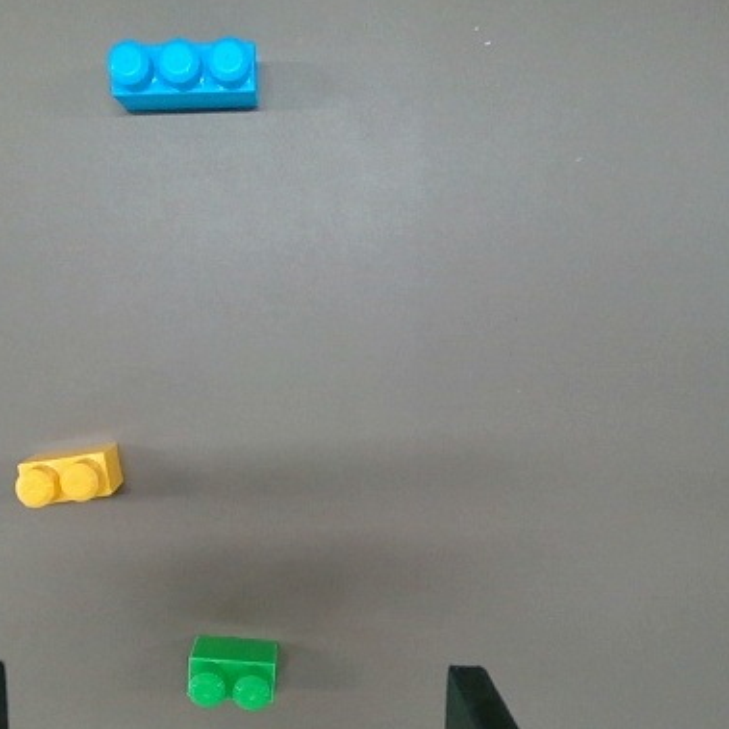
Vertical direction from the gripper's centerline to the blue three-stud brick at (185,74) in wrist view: Up.
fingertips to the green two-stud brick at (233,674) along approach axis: 35.4 cm.
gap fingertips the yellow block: 36.8 cm.
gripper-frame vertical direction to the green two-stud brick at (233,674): Down.
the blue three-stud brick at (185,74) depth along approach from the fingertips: 33.4 cm.
